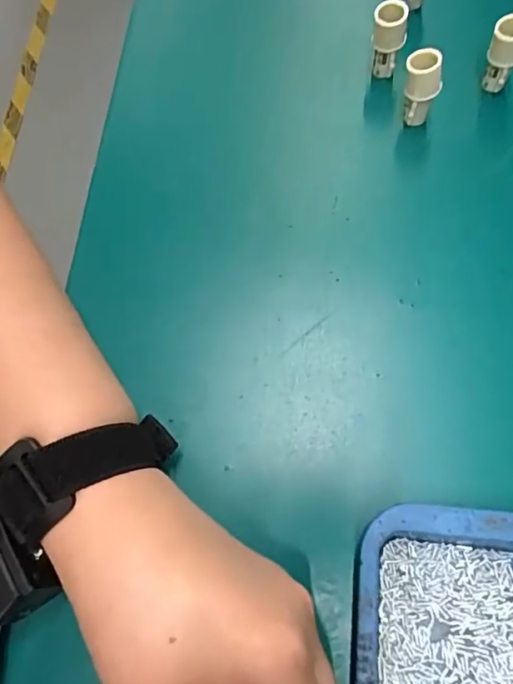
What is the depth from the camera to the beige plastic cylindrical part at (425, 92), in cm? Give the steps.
Edges: (425, 47), (420, 125)
True size parallel to the image plane ≈ 4.5 cm
Size in the image = √((425 - 420)² + (125 - 47)²) = 78 px
Focal length ≈ 500 px
Depth = focal length × true size / size in the image = 500 × 4.5 / 78 = 28.8 cm
